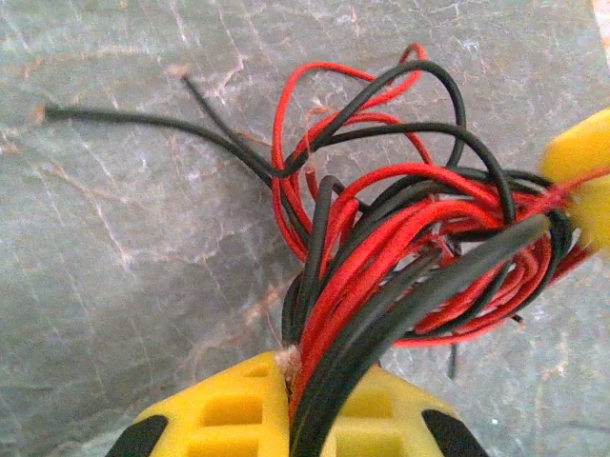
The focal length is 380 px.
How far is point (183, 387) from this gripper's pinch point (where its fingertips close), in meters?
0.057

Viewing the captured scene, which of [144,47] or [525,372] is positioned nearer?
[144,47]

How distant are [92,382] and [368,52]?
0.683 feet

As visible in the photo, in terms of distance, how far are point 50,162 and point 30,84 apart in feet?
0.085

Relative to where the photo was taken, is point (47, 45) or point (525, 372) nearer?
point (47, 45)

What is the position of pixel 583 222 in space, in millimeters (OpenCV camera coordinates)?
(76, -2, 100)

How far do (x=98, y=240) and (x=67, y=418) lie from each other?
5.3cm

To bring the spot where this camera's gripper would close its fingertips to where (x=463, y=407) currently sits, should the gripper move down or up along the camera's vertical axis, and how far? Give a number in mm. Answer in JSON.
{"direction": "down", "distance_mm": 65}

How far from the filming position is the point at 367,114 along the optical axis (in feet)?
0.655

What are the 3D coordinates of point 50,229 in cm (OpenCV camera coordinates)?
(-7.7, 0.0, 11.4)

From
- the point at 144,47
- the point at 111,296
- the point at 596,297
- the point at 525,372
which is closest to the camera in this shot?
the point at 111,296

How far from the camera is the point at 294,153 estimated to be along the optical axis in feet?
0.505

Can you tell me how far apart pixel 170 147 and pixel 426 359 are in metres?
0.164

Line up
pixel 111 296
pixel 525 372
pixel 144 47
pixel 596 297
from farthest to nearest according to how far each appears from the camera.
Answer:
pixel 596 297 > pixel 525 372 > pixel 144 47 > pixel 111 296

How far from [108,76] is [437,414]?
0.470 feet

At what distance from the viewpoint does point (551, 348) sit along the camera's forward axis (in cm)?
27.4

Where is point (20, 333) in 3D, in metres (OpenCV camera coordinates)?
(-0.080, 0.030, 0.106)

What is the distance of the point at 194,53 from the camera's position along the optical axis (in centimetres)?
15.3

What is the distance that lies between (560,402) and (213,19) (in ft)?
1.082

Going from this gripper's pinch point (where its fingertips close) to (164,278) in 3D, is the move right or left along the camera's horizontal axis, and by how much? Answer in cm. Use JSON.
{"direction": "left", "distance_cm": 4.9}

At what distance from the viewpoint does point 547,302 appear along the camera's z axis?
284 millimetres

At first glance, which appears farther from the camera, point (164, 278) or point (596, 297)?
point (596, 297)

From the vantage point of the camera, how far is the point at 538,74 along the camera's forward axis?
0.353 m

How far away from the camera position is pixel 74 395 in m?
0.111

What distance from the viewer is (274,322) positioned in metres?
0.152

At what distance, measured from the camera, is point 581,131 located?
12.9 cm

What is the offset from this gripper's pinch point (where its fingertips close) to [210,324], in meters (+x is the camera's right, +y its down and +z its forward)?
(-0.034, 0.000, 0.043)
